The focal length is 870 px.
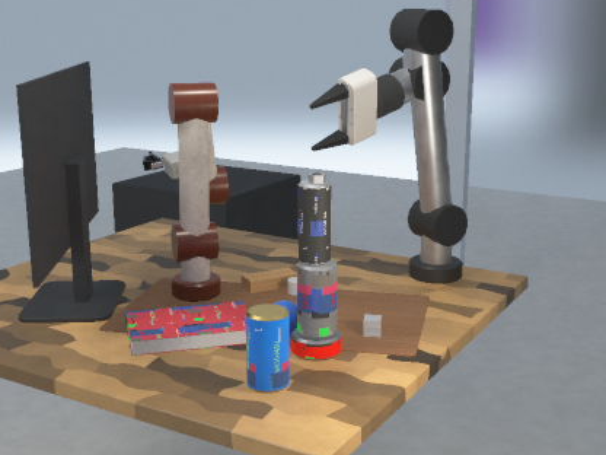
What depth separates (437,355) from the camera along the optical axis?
57.06 inches

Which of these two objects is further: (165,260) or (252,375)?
(165,260)

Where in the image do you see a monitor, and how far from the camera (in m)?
[61, 196], 1.592 m

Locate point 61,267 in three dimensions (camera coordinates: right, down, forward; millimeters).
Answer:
(-533, 89, 1931)

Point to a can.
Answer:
(316, 299)

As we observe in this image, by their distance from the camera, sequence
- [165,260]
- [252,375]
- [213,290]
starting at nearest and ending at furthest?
[252,375], [213,290], [165,260]

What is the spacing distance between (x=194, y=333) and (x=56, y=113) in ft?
1.534

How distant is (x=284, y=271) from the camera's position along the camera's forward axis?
180.6 centimetres

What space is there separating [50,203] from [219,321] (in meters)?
0.356

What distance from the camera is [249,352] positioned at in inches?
51.35

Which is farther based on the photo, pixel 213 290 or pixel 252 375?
pixel 213 290

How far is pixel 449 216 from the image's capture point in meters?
1.788

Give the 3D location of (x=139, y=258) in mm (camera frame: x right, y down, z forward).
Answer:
(-375, 72, 1995)

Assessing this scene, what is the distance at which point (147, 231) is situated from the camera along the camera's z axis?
2.233 metres

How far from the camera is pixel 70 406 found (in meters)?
2.810

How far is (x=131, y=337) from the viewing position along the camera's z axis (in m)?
1.457

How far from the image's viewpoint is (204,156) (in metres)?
1.645

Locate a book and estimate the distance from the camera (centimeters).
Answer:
[185, 327], 150.1 centimeters

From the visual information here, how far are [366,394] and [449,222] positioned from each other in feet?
1.935

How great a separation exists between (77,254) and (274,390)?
553 millimetres
